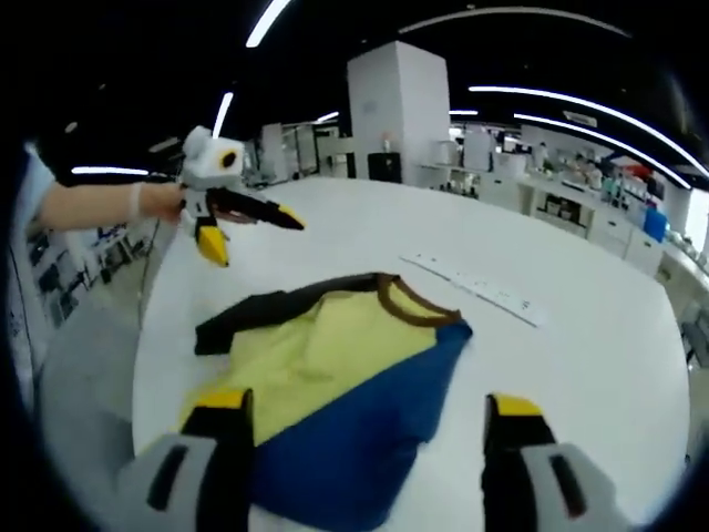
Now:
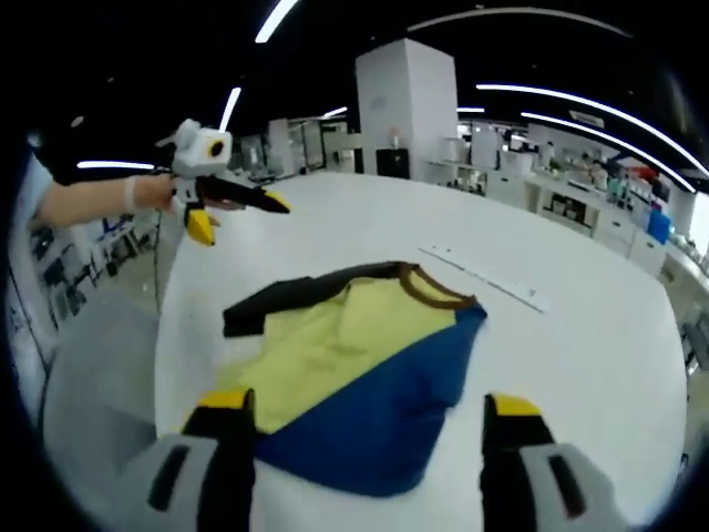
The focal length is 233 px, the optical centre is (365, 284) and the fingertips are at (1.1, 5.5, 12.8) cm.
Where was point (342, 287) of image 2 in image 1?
[315, 302]
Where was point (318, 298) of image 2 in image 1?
[289, 315]
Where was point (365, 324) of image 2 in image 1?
[336, 344]
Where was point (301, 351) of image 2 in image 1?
[265, 375]
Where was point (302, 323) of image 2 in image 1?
[270, 342]
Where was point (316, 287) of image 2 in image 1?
[288, 302]
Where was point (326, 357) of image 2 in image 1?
[290, 382]
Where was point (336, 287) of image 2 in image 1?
[308, 302]
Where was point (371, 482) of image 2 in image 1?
[339, 519]
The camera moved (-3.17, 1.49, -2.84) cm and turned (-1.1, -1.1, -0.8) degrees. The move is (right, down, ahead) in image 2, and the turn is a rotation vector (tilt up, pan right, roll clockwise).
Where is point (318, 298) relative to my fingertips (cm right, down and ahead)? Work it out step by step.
Match in image 1: (289, 315)
Lens distortion: too large to triangulate
Depth by eye ≈ 35.3 cm
Right of the camera ≈ -7.3 cm
Down from the camera ≈ 2.2 cm
Offset = (right, down, depth) - fingertips = (-7.3, 2.2, 35.3) - (1.1, 5.5, 12.8) = (-8.4, -3.3, 22.5) cm
Is that point where the fingertips would close? no
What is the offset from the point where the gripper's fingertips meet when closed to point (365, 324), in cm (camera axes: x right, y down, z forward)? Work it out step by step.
Match in image 1: (336, 344)
Lens distortion: small
Corrected for the turn = (336, 344) rotated by (1.1, 1.1, 0.8) degrees = (340, 339)
Parallax in x = 340 - 365 = -25 px
Pixels from centre = 340 - 365 = -25 px
Depth = (focal length × move right - pixels from centre × move ahead) / parallax = (233 × (-3.17) - (-25) × (-2.84)) / (-25) = (-738.61 - 71) / (-25) = -809.61 / (-25) = 32.4 cm
Right of the camera = (x - centre x) × depth / focal length = (365 - 365) × 32.4 / 233 = 0.0 cm
Down from the camera = (y - centre y) × depth / focal length = (324 - 284) × 32.4 / 233 = 5.6 cm
Offset = (right, down, depth) - fingertips = (0.0, 5.6, 32.4) - (1.1, 5.5, 12.8) = (-1.1, 0.1, 19.6) cm
Is that point where the fingertips would close? no
